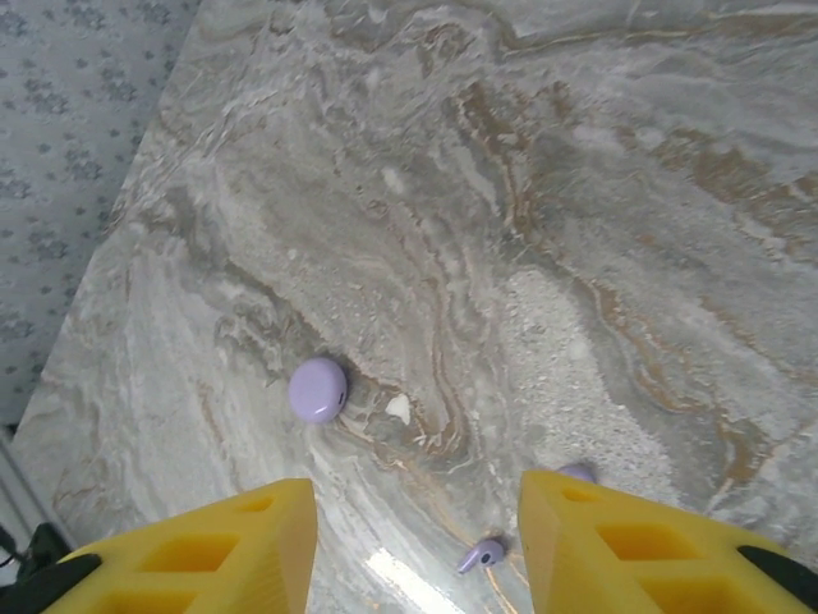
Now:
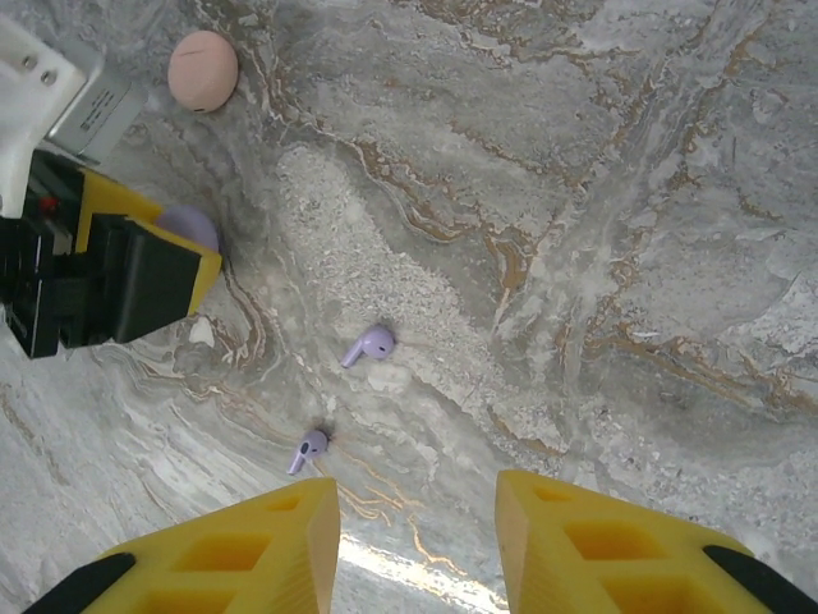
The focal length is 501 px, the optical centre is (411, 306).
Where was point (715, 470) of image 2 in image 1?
out of view
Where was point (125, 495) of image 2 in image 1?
hidden
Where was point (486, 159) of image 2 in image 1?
[733, 344]
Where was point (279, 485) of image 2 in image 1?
[442, 575]
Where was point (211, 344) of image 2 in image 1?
[406, 422]
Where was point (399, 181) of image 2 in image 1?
[633, 335]
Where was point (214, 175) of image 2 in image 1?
[442, 269]
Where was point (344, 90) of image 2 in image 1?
[593, 231]
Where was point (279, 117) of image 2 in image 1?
[520, 236]
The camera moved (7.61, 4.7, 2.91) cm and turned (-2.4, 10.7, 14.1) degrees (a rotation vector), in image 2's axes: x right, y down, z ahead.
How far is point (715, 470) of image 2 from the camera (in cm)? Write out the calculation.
Same point in image 1: out of view, so can't triangulate
Depth by eye ≈ 19.8 cm
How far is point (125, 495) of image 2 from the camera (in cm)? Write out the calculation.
Same point in image 1: hidden, so can't triangulate
Depth by eye ≈ 33.1 cm
